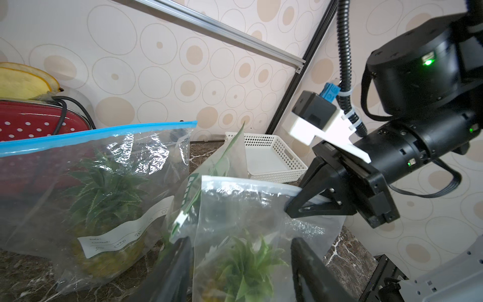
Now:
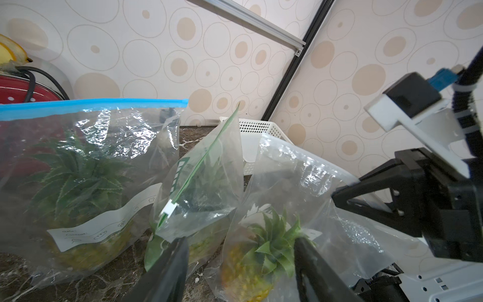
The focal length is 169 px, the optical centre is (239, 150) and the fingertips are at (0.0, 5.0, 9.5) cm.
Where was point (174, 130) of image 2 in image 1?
[185, 148]
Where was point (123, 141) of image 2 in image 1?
[143, 159]
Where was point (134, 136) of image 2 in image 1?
[152, 155]
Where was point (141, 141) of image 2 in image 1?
[158, 159]
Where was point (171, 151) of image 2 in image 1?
[182, 166]
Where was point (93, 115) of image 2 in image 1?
[121, 138]
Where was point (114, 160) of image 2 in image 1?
[135, 176]
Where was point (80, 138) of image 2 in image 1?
[108, 157]
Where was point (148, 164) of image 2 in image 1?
[163, 179]
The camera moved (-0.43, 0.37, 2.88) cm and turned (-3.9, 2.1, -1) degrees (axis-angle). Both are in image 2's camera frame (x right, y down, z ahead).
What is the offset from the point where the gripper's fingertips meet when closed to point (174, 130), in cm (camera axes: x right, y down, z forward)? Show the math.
In image 1: (185, 148)
Lens distortion: small
With the camera's turn undone = (185, 148) rotated by (3.9, -2.1, 1) degrees = (178, 135)
Shift in y = 135 - 130 = 5 px, too small to triangulate
Estimated depth ≈ 26.8 cm
Right of the camera ≈ -10.3 cm
Down from the camera ≈ -3.0 cm
From the fingertips = (right, down, depth) - fingertips = (-10.3, -3.0, 26.8) - (0.0, 5.0, 9.5) = (-10.3, -8.0, 17.3) cm
Between the fingers? no
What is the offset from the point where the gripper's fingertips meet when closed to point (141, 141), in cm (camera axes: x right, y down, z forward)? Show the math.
In image 1: (158, 159)
Lens distortion: small
With the camera's turn undone = (158, 159) rotated by (3.9, -2.1, 1) degrees = (150, 146)
Shift in x = 150 - 141 = 9 px, too small to triangulate
Estimated depth ≈ 22.2 cm
Right of the camera = (x - centre x) · depth / focal length = (141 - 239) · 22.2 / 169 = -12.9 cm
Down from the camera = (y - centre y) · depth / focal length = (141 - 150) · 22.2 / 169 = -1.2 cm
From the fingertips = (right, down, depth) - fingertips = (-12.9, -1.2, 22.2) - (0.0, 5.0, 9.5) = (-12.9, -6.2, 12.7) cm
Between the fingers? no
